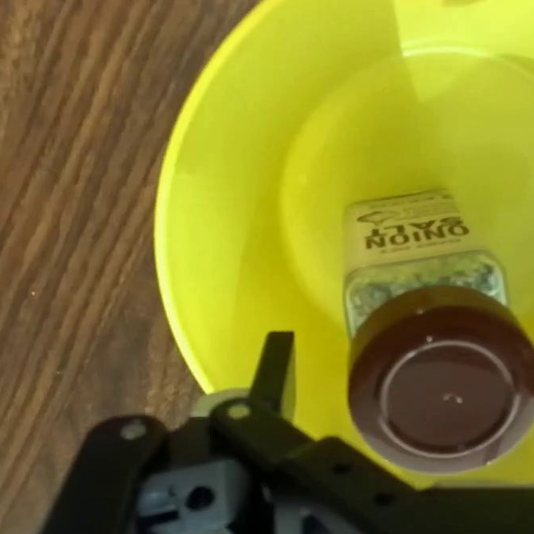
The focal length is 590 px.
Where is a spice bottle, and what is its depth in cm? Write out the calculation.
Location: (445, 385)
Edges: (351, 336), (520, 328)
Apparent size = √((520 - 351)² + (336 - 328)²) = 169 px
Real size ≈ 3.8 cm
Distance from the camera = focal length × real size / apparent size = 590 × 3.8 / 169 = 13.3 cm
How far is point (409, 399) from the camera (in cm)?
13.0
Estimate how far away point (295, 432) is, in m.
0.105
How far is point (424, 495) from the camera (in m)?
0.085
